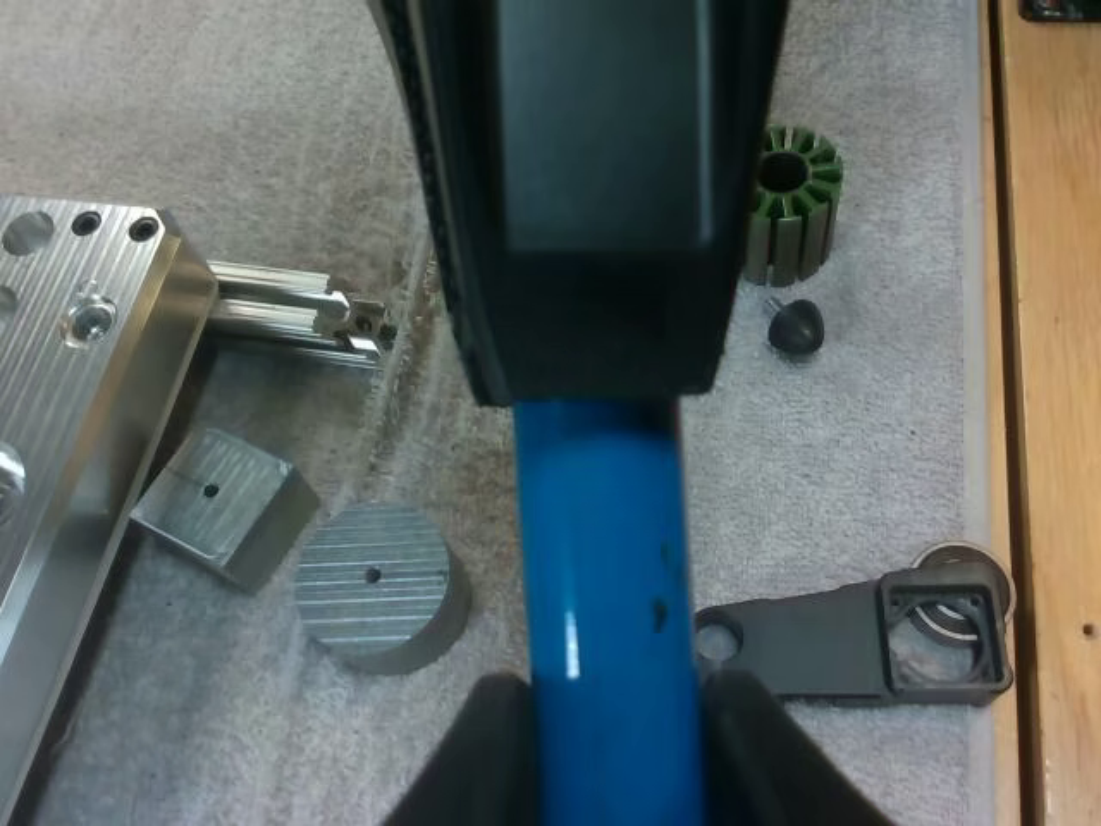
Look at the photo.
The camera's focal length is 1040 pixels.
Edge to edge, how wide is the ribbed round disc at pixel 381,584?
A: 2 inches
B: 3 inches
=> A
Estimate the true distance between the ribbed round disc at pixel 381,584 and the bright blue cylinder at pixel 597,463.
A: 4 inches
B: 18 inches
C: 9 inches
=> C
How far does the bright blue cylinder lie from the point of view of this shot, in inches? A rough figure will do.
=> 4 inches
